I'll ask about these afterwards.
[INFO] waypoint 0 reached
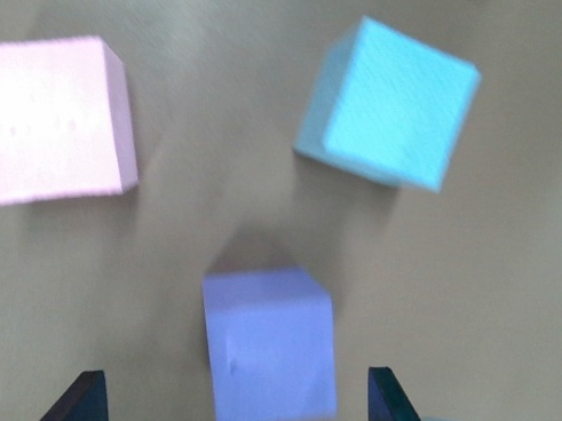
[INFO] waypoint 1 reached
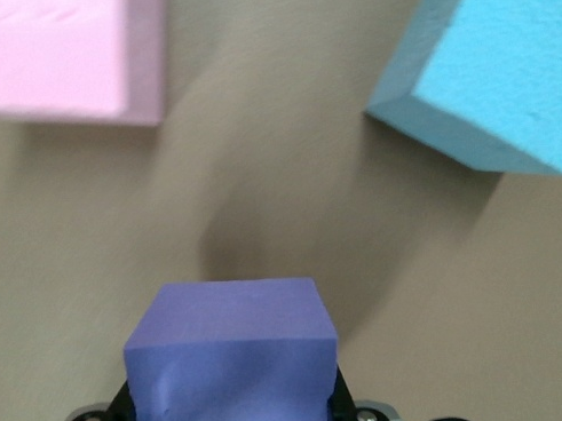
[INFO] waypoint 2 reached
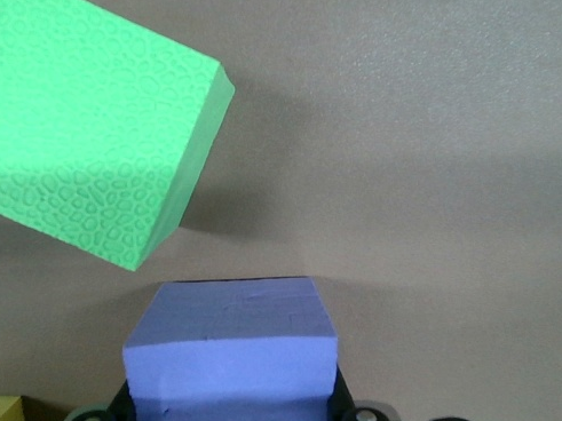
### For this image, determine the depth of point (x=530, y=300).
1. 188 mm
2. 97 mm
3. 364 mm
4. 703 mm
1. 188 mm

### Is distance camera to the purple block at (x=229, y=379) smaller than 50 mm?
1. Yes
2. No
2. No

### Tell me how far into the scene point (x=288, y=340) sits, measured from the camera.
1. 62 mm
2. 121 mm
2. 121 mm

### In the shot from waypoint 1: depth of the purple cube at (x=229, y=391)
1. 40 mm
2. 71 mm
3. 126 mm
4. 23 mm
3. 126 mm

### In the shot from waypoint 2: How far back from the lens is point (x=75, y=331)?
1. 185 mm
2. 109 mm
1. 185 mm

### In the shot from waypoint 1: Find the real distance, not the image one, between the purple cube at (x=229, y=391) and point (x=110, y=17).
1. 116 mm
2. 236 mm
1. 116 mm

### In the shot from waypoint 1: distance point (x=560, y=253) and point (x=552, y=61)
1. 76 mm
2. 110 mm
2. 110 mm

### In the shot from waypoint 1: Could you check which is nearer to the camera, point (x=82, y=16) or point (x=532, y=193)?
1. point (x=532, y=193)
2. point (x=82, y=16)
2. point (x=82, y=16)

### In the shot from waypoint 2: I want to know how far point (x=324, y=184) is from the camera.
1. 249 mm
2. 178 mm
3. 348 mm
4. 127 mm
2. 178 mm

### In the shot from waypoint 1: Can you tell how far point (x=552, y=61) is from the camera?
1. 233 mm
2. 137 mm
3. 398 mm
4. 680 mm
2. 137 mm

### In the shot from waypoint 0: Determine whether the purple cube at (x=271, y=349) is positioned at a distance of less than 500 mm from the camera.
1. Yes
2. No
1. Yes

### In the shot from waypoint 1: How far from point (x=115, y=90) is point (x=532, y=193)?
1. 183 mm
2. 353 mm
1. 183 mm

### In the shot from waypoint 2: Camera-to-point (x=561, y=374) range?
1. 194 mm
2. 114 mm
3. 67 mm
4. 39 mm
1. 194 mm

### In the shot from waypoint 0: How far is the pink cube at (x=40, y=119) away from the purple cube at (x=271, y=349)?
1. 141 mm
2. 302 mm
1. 141 mm

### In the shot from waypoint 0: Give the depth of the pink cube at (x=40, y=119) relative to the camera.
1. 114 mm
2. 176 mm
2. 176 mm

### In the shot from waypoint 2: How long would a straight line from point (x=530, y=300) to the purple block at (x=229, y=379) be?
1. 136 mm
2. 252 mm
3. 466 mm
1. 136 mm

